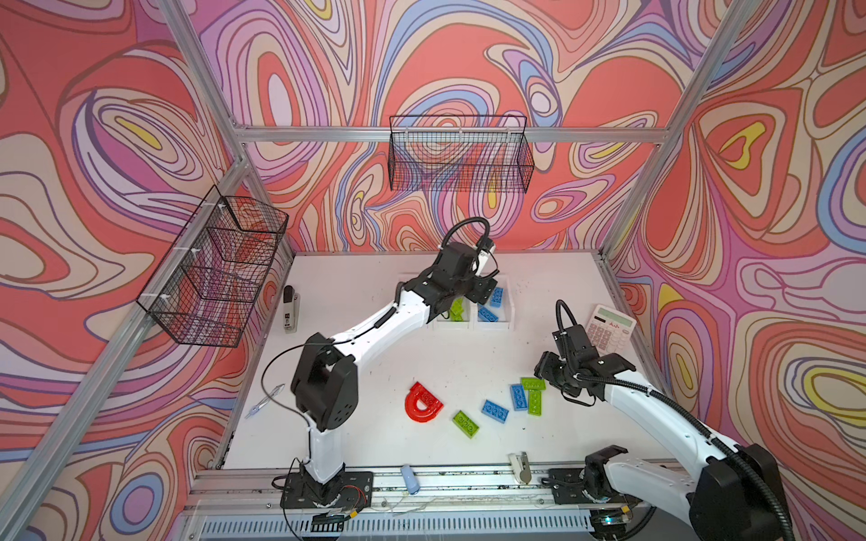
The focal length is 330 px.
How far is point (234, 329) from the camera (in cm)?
65.5
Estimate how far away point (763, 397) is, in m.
0.673
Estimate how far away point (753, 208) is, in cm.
69.0
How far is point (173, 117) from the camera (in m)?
0.726
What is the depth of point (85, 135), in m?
0.538
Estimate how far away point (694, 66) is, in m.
0.821
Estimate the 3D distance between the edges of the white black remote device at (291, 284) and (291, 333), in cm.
16.1
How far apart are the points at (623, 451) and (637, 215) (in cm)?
78.3
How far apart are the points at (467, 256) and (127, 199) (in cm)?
63.9
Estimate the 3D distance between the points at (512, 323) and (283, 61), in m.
0.912
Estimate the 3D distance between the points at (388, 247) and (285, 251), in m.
0.379
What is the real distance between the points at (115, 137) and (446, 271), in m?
0.640
